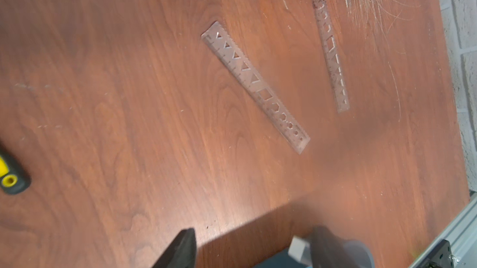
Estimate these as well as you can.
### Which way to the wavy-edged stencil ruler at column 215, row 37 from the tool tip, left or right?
Left

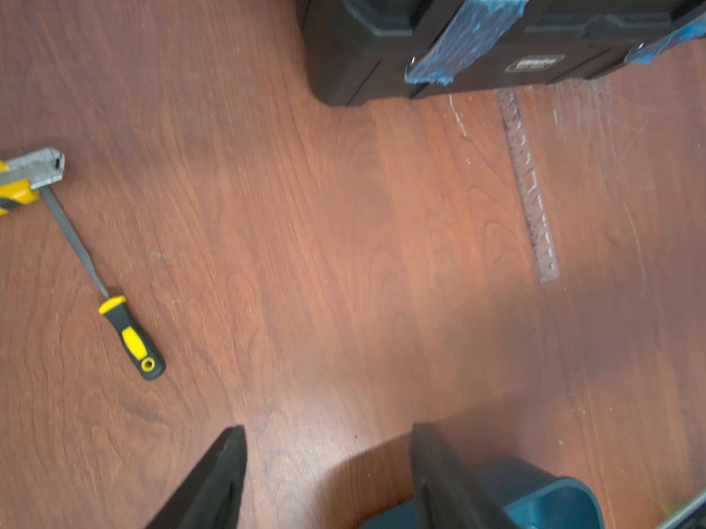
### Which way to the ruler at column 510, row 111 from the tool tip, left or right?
Right

